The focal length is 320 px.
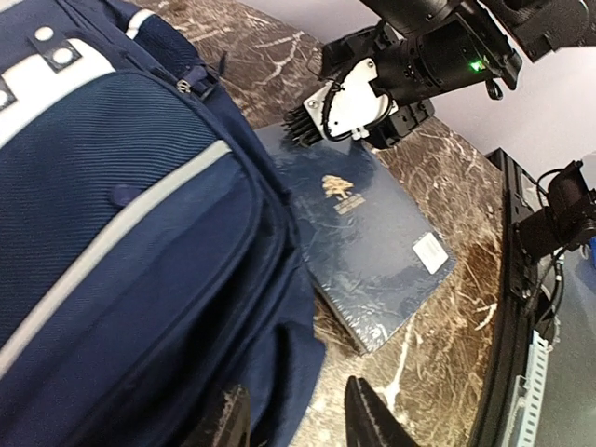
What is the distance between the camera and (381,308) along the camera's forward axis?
24.4 cm

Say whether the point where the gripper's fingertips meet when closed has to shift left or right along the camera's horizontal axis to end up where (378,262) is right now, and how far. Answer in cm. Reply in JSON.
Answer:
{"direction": "right", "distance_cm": 7.3}

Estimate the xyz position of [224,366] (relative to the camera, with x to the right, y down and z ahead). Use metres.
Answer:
(-0.034, 0.073, 0.152)

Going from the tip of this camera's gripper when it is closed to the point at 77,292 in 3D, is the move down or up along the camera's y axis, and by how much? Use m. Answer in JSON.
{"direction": "up", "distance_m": 0.024}

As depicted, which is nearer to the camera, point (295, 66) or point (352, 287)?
point (352, 287)

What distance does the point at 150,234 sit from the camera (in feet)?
0.47

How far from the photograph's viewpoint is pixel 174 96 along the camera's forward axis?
17.9 centimetres

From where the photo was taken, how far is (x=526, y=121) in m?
0.45

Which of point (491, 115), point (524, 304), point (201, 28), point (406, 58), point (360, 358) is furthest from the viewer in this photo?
point (491, 115)

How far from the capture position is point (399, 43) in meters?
0.22

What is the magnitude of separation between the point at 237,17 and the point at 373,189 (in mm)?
352

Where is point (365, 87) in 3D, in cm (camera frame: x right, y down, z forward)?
(6.2, -11.3, 24.1)

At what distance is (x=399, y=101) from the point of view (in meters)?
0.25

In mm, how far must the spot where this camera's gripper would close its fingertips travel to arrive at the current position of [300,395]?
81

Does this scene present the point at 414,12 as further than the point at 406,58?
No

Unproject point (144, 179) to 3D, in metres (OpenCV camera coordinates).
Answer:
(-0.074, -0.023, 0.150)

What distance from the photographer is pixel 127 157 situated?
14.9cm

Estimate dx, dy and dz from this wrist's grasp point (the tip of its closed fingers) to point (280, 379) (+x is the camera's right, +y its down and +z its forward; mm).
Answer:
(-8, 31, 70)

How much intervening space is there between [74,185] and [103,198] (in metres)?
0.02

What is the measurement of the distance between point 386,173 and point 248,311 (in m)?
0.22

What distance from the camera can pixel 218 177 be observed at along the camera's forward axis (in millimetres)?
173

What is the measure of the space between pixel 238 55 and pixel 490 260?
0.41 metres

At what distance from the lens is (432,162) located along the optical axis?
393 millimetres

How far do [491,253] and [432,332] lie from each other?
0.16 metres

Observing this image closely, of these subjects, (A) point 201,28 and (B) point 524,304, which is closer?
(B) point 524,304

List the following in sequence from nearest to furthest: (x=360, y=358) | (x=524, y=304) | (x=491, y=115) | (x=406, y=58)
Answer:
1. (x=406, y=58)
2. (x=360, y=358)
3. (x=524, y=304)
4. (x=491, y=115)

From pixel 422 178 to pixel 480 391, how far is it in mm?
257
